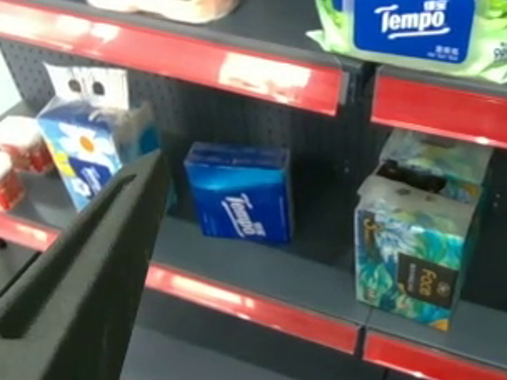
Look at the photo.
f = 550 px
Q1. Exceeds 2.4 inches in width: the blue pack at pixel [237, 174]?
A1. yes

